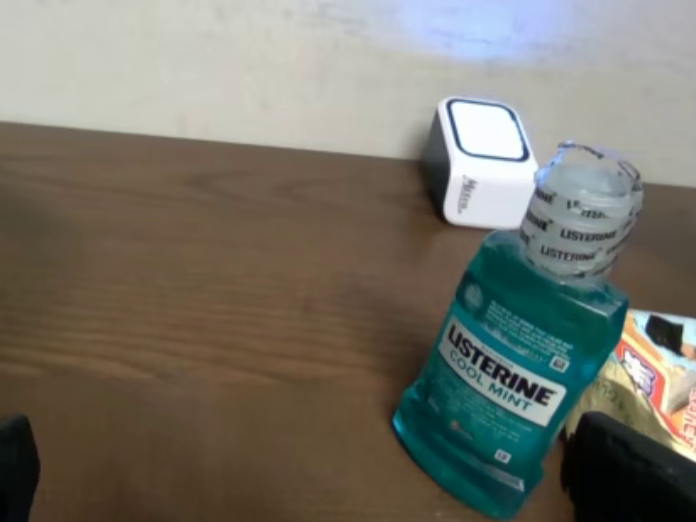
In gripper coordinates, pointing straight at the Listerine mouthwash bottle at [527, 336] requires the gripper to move down.
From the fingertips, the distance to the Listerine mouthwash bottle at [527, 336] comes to 15.7 cm.
